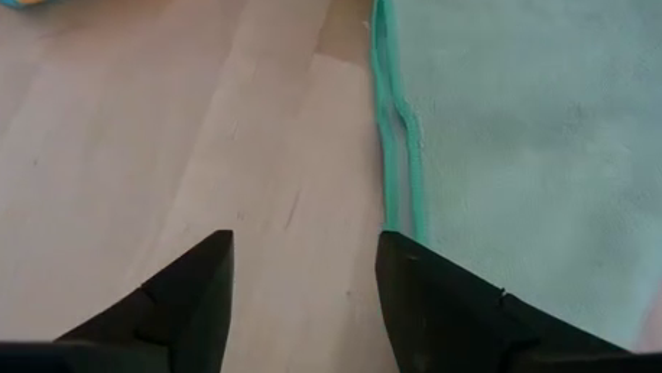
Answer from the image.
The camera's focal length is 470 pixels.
To line the gripper up with the hem at <392, 140>, it needs to move 5.7 centimetres to the right.
The along-axis distance from the fingertips to the hem at <392, 140> works out to 14.5 centimetres.
